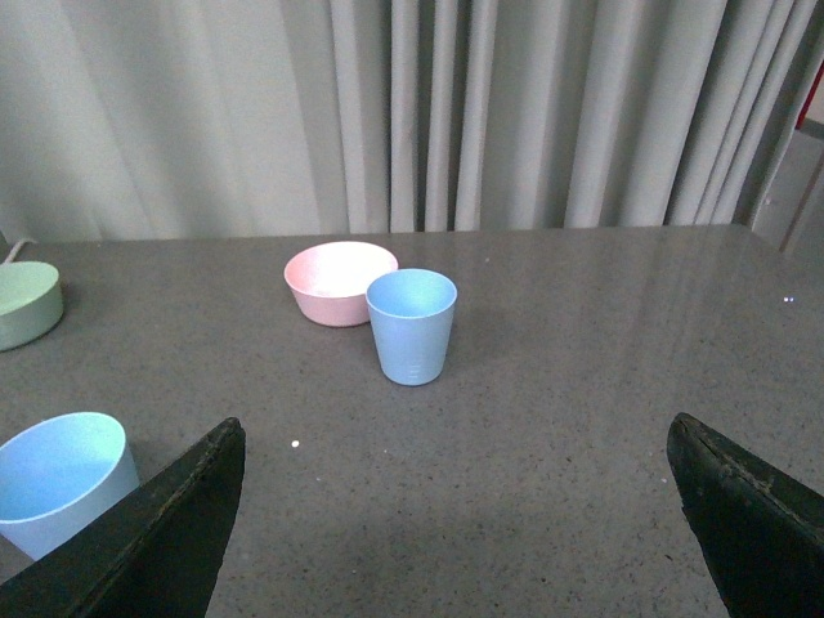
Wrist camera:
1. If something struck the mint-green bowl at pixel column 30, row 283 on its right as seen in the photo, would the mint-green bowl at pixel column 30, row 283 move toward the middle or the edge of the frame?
the edge
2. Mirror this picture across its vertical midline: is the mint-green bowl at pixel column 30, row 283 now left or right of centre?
right
